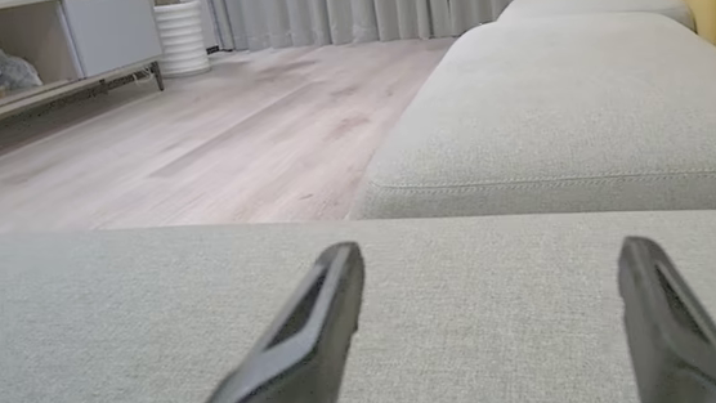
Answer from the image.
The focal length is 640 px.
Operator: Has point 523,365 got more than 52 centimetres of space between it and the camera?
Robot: no
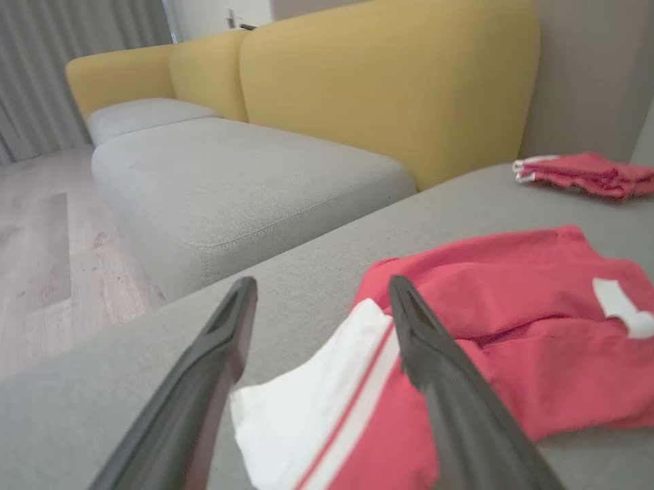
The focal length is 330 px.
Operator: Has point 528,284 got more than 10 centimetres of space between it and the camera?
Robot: yes
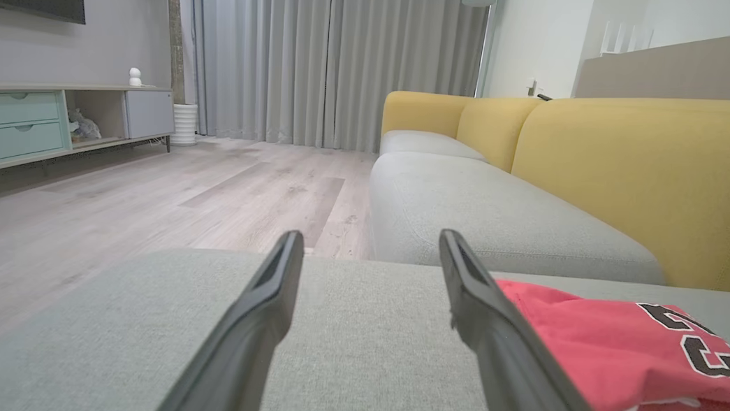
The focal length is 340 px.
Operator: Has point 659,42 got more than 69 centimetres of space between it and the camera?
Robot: yes
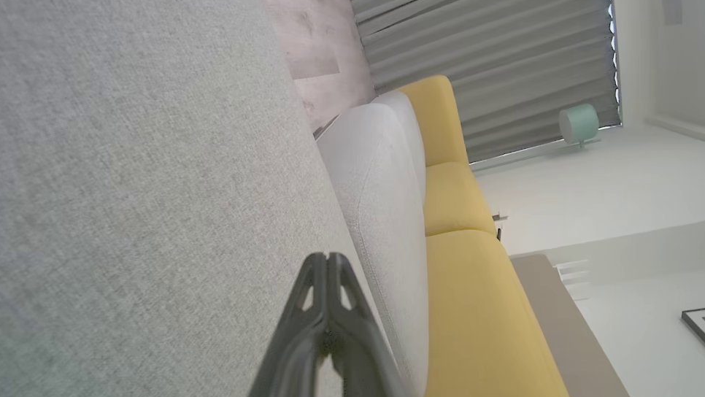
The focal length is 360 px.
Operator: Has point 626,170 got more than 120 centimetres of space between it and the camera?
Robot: yes
